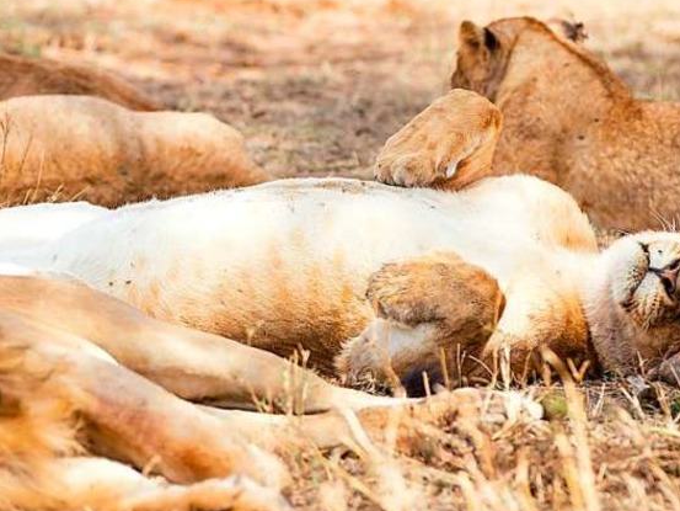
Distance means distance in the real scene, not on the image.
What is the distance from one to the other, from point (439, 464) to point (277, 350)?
1.24 metres

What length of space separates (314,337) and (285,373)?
90 cm

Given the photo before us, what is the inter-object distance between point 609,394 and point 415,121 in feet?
5.58

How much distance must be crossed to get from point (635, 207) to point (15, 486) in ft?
20.3

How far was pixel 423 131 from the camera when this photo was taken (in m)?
10.1

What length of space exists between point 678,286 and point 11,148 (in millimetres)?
3698

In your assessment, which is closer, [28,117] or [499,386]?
[499,386]

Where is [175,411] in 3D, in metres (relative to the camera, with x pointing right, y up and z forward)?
(-0.33, -0.32, 7.29)

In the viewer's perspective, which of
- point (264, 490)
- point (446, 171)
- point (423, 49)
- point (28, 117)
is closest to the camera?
point (264, 490)

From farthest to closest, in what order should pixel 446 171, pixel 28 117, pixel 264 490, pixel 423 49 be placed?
pixel 423 49 → pixel 28 117 → pixel 446 171 → pixel 264 490

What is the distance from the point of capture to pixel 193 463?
23.6ft

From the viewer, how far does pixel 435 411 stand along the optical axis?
7993 millimetres

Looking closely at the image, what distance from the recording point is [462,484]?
22.0ft

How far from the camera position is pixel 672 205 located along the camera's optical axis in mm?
12931

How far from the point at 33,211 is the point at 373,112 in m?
5.59

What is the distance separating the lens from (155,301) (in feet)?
29.4

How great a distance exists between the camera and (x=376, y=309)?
854 centimetres

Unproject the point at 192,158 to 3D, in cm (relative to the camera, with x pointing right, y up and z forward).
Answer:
(-50, 33, 1219)

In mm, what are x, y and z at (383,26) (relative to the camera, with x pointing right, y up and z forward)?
(230, 1220, 19219)

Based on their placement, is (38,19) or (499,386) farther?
(38,19)

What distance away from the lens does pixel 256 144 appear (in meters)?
14.4

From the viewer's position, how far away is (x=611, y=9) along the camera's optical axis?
19711 millimetres

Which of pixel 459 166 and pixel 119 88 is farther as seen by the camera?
pixel 119 88
